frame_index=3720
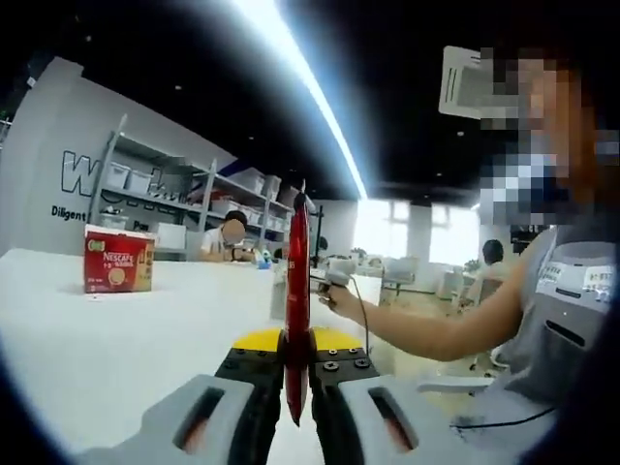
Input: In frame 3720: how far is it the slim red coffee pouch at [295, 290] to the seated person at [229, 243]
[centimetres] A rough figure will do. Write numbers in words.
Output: one hundred seventy centimetres
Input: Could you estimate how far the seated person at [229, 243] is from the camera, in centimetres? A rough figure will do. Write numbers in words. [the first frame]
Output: one hundred sixty-eight centimetres
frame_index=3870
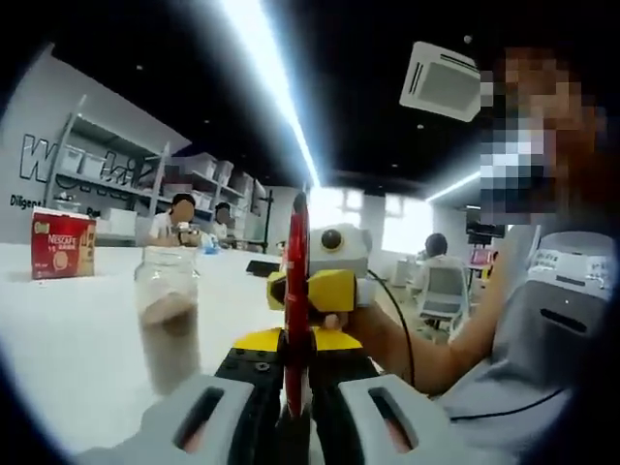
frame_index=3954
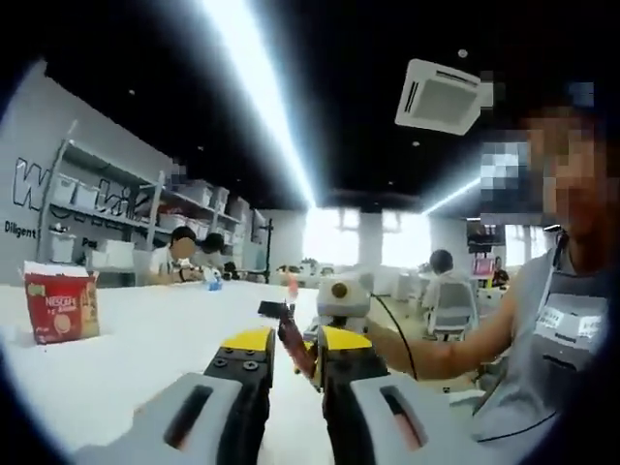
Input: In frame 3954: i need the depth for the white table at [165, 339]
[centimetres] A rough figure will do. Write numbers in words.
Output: forty-four centimetres
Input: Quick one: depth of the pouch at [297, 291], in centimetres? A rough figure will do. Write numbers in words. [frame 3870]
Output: ten centimetres
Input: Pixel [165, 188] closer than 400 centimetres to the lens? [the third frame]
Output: yes
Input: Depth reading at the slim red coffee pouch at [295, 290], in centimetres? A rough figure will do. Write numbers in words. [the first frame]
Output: ten centimetres
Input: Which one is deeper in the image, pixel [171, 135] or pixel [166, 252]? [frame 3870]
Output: pixel [171, 135]
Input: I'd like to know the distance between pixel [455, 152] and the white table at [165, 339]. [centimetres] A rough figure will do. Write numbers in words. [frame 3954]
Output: three hundred sixty-one centimetres
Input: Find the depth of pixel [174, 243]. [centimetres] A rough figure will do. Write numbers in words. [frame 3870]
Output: one hundred thirty-nine centimetres
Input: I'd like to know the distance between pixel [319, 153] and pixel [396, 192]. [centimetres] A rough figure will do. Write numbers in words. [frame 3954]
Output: two hundred fifteen centimetres
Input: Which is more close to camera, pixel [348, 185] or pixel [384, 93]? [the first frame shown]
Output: pixel [384, 93]
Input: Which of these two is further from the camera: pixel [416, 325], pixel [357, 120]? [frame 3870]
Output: pixel [357, 120]
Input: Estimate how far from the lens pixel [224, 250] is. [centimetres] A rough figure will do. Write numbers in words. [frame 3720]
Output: one hundred sixty-six centimetres
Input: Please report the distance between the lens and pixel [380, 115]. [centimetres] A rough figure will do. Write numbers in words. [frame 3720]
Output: two hundred nineteen centimetres
